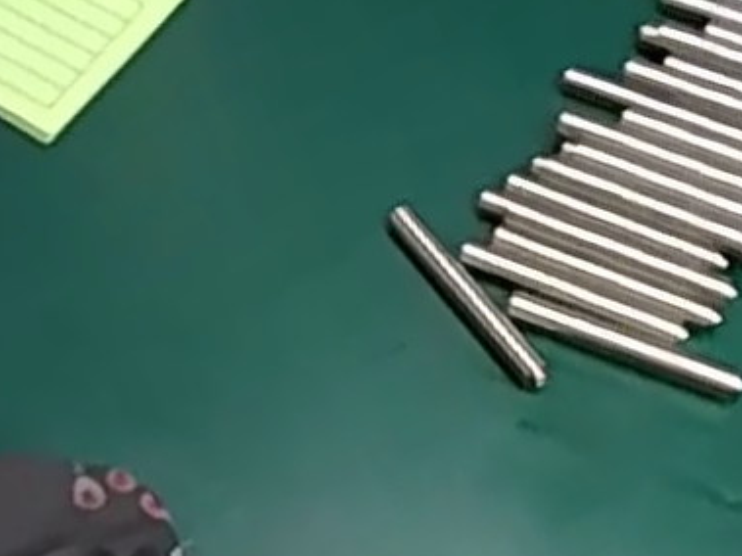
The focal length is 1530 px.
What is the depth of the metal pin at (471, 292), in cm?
38.8
